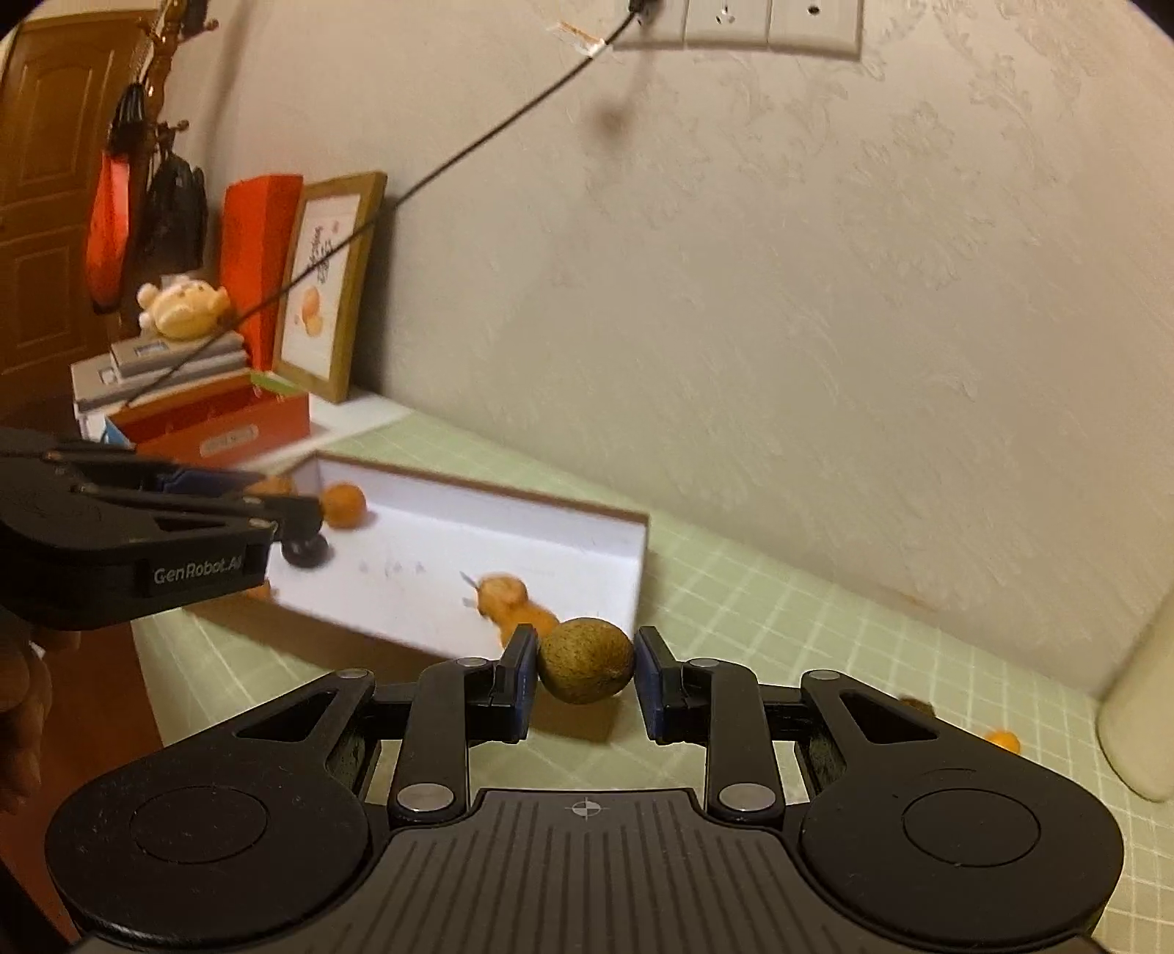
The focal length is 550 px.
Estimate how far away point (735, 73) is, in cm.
38.6
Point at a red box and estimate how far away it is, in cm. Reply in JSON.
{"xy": [258, 216], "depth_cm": 73.8}
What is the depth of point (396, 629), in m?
0.36
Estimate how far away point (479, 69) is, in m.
0.53
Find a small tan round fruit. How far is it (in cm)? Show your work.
Position in the image: (585, 657)
Edge pixels: (586, 618), (586, 703)
Apparent size = 703 - 618 = 85 px
True size ≈ 2.2 cm
Depth = focal length × true size / apparent size = 550 × 2.2 / 85 = 14.2 cm
